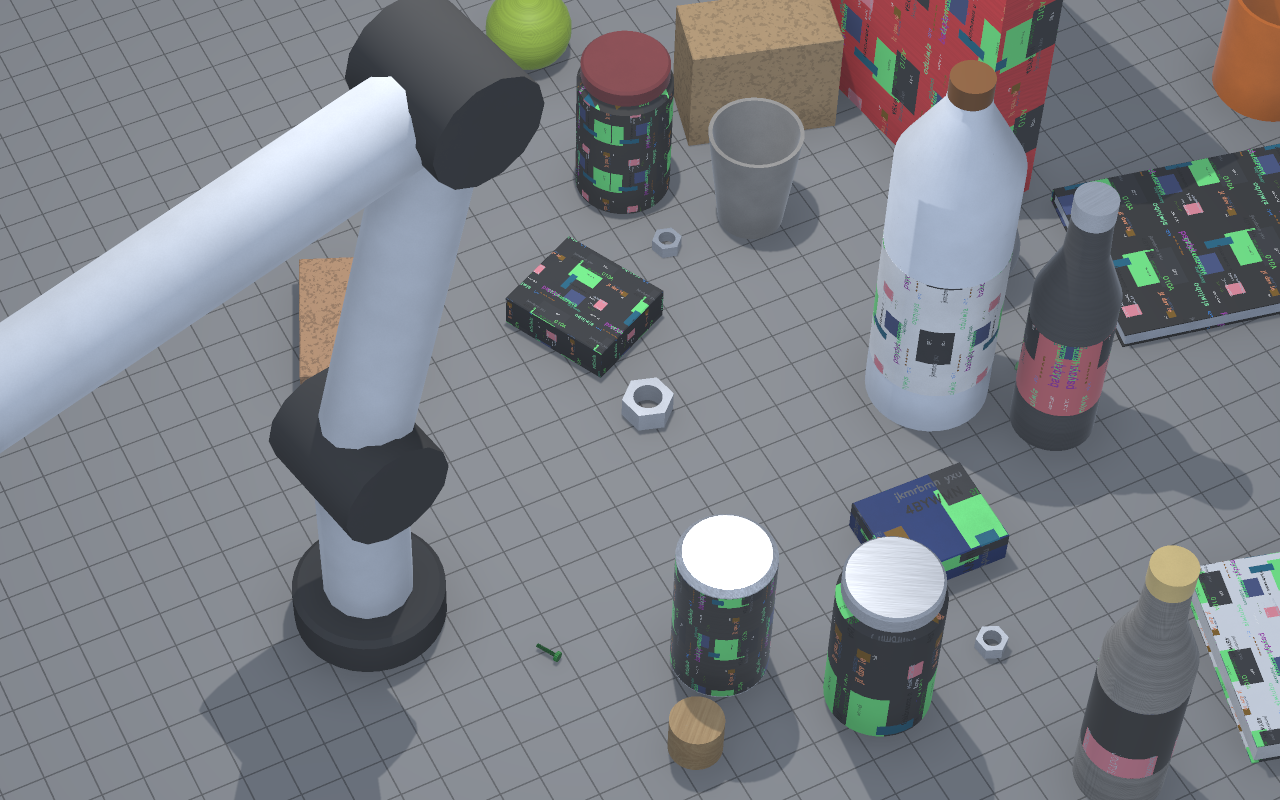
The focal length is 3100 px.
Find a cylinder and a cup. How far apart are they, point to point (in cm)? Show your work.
Cylinder: at (696, 733), depth ~ 198.7 cm
Cup: at (754, 164), depth ~ 229.9 cm
Offset across the image ~ 39.2 cm
Depth offset = 229.9 - 198.7 = 31.2 cm
Distance = sqrt(offset across the image**2 + depth offset**2) = sqrt(39.2**2 + 31.2**2) = 50.1 cm
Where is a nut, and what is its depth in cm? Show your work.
Position in the image: (651, 393)
Edges: (622, 407), (672, 400)
Size in the image = sqrt((672 - 622)**2 + (407 - 400)**2) = 50 px
True size ~ 3.5 cm
Depth = focal length * true size / size in the image = 3100 * 3.5 / 50 = 217.0 cm
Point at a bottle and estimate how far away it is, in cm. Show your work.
Position in the image: (945, 257)
Edges: (883, 237), (1012, 253)
Size in the image = sqrt((1012 - 883)**2 + (253 - 237)**2) = 130 px
True size ~ 8.6 cm
Depth = focal length * true size / size in the image = 3100 * 8.6 / 130 = 205.1 cm
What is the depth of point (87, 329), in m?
1.676
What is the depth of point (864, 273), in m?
2.273
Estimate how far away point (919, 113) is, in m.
2.300
